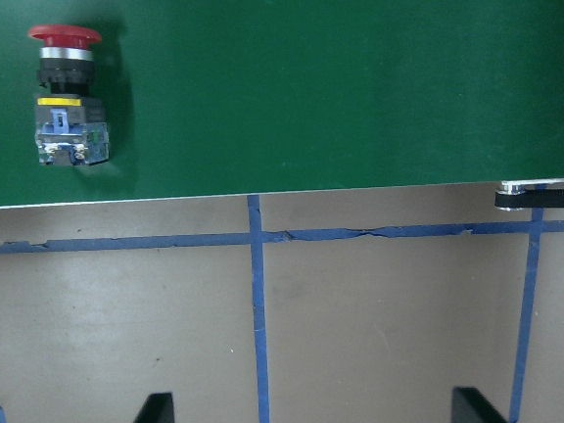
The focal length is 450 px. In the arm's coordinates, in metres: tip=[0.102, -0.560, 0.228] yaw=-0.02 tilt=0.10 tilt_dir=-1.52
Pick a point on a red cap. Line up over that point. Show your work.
Red cap: pixel (55, 34)
Spot straight below the gripper: (289, 252)
Offset right in the picture ≈ -0.137 m
Offset up in the picture ≈ 0.154 m
Picture right, in the arm's axes = (cos(yaw), sin(yaw)) = (cos(-0.02), sin(-0.02)) = (1.000, -0.020)
Picture up, in the arm's axes = (-sin(yaw), cos(yaw)) = (0.020, 1.000)
Move = offset right × picture right + offset up × picture up = -0.137 × (1.000, -0.020) + 0.154 × (0.020, 1.000) = (-0.134, 0.157) m
New position = tip + move = (0.102, -0.560) + (-0.134, 0.157) = (-0.032, -0.403) m
Distance to move = √((-0.134)² + 0.157²) = 0.206 m
Lined up before moving (within 0.02 m)? 0.206 ≥ 0.02, so no
